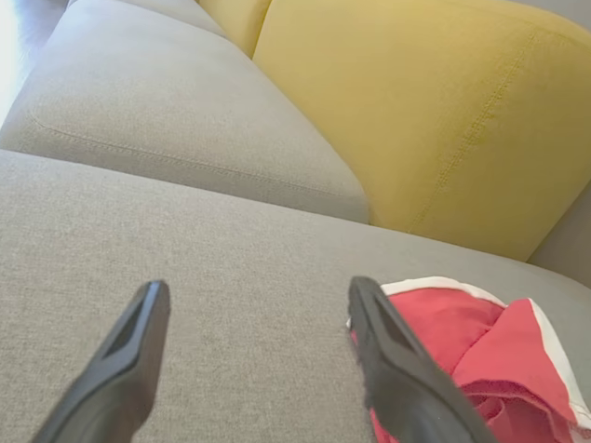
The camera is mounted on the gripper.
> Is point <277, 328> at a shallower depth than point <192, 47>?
yep
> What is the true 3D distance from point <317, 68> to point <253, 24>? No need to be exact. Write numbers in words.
six hundred sixty-six millimetres
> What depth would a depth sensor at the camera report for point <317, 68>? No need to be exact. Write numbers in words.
one thousand one hundred thirty-four millimetres
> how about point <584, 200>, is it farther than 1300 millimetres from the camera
nope
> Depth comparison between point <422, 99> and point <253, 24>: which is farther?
point <253, 24>
